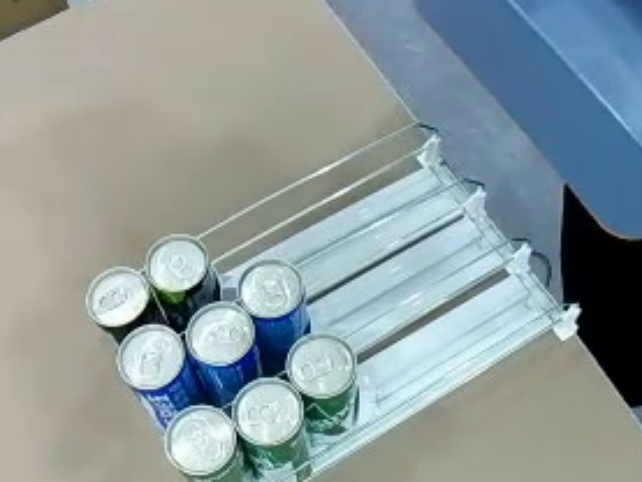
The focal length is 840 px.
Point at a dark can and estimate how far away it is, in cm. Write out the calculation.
Position in the image: (221, 332)
Edge pixels: (195, 364), (254, 342)
Apparent size = sqrt((254 - 195)^2 + (364 - 342)^2) = 63 px
Actual size: about 4.7 cm
Distance from the camera = focal length * actual size / apparent size = 840 * 4.7 / 63 = 62.7 cm
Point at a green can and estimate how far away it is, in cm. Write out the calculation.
Position in the image: (323, 362)
Edge pixels: (298, 387), (356, 382)
Apparent size = sqrt((356 - 298)^2 + (387 - 382)^2) = 58 px
Actual size: about 4.2 cm
Distance from the camera = focal length * actual size / apparent size = 840 * 4.2 / 58 = 60.8 cm
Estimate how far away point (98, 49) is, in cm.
87.0
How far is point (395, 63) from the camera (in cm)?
201.1
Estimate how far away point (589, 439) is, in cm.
75.3
